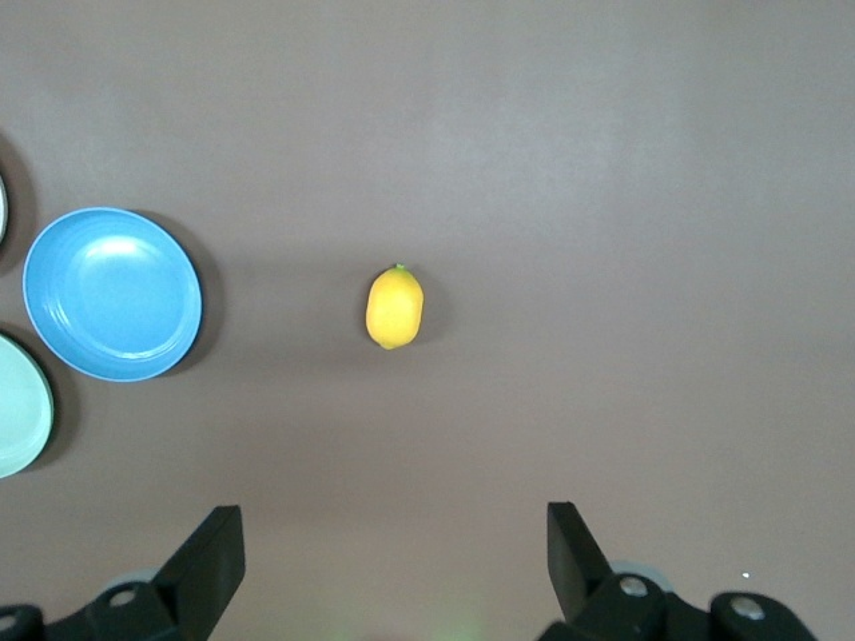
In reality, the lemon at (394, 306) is 6.1 centimeters wide.
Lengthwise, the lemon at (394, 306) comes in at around 9.3 centimeters.
